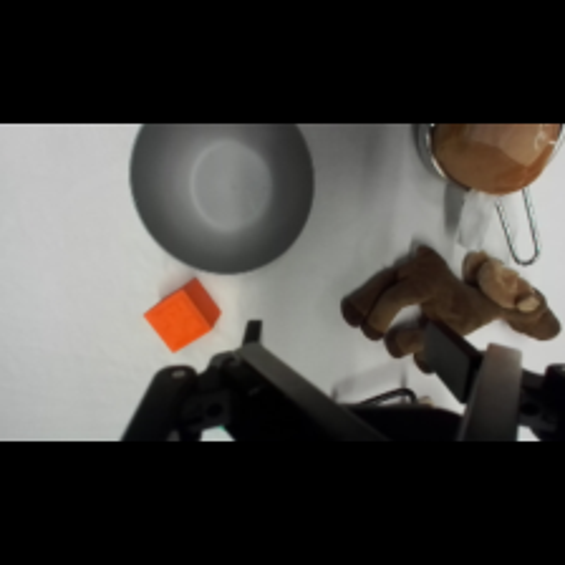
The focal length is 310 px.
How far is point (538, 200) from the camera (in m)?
0.344
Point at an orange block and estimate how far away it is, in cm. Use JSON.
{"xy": [187, 314], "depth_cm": 33.1}
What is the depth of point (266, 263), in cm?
30.6
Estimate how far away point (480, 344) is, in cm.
38.8
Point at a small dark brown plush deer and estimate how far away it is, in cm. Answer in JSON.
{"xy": [427, 281], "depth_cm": 32.8}
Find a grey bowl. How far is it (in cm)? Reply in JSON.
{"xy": [225, 198], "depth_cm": 34.5}
